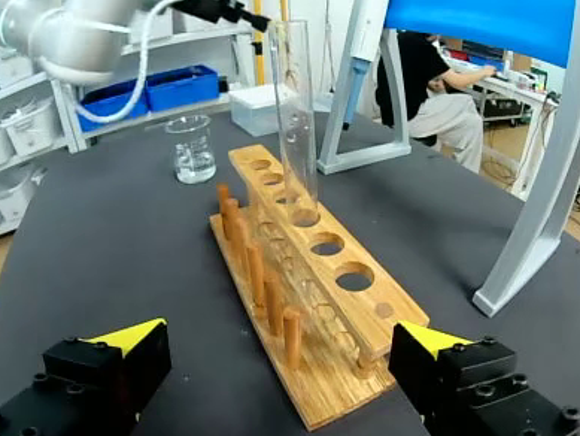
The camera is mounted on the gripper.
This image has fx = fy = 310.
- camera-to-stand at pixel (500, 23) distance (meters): 0.18
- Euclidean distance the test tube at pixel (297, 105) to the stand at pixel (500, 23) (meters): 0.20
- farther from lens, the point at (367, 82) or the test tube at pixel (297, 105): point at (367, 82)
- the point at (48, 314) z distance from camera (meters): 0.24
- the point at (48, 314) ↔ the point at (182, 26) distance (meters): 1.77
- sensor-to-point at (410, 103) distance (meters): 1.49
